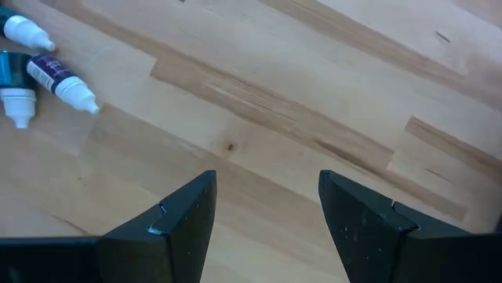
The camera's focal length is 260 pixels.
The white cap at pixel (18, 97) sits 17 cm from the gripper's fingertips.
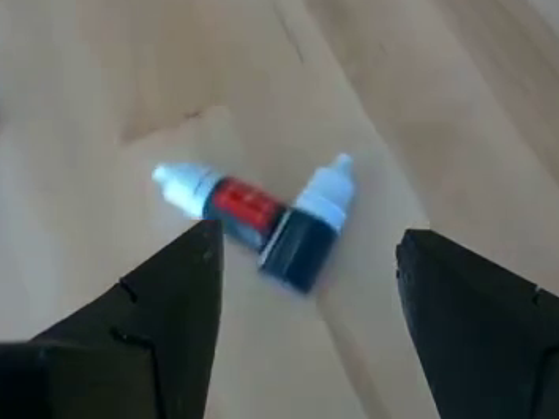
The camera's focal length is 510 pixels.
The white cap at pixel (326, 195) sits 6 cm from the gripper's fingertips.
